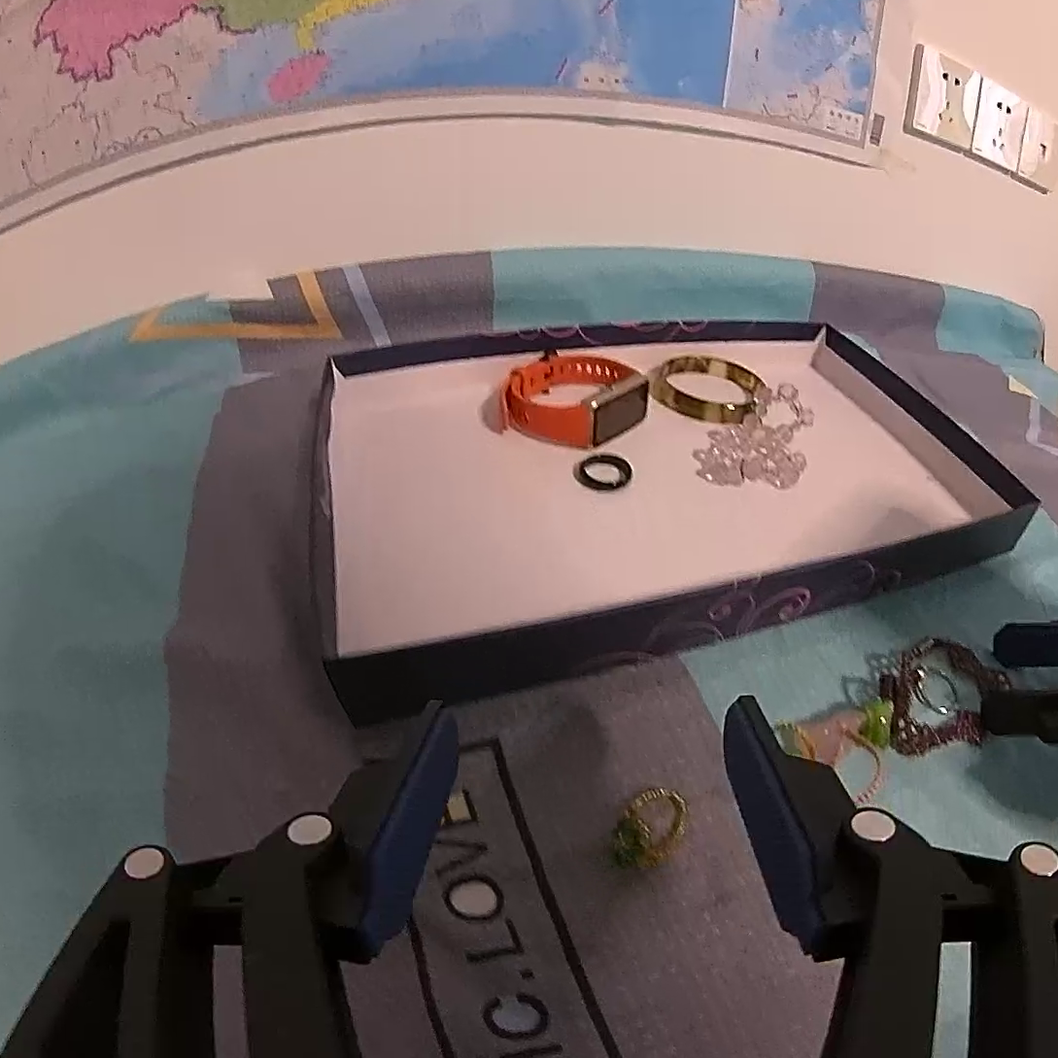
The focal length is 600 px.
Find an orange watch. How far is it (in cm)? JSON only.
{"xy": [608, 413], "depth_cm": 25.4}
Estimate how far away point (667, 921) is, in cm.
12.8
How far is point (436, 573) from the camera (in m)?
0.202
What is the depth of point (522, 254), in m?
0.351
